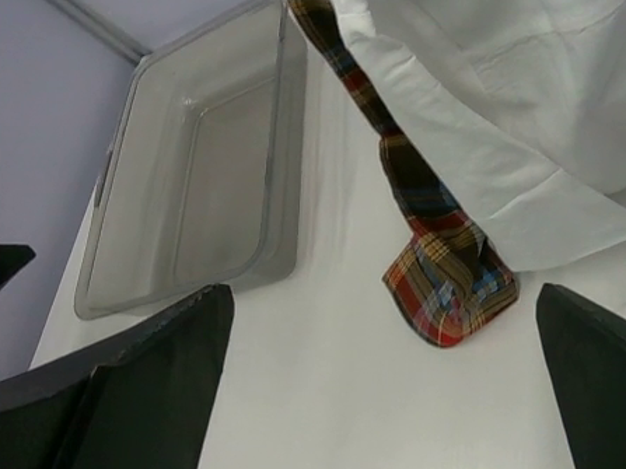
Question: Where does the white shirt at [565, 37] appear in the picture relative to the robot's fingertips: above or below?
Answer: The white shirt at [565, 37] appears above the robot's fingertips in the picture.

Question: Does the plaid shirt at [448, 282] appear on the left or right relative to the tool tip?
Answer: Right for the plaid shirt at [448, 282].

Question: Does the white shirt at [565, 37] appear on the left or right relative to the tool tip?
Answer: Right for the white shirt at [565, 37].

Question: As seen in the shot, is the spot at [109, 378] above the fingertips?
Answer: No.

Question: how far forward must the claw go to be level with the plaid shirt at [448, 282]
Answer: 16.4 centimeters forward.

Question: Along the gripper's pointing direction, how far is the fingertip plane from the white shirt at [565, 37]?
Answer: The white shirt at [565, 37]: 11.8 centimeters.

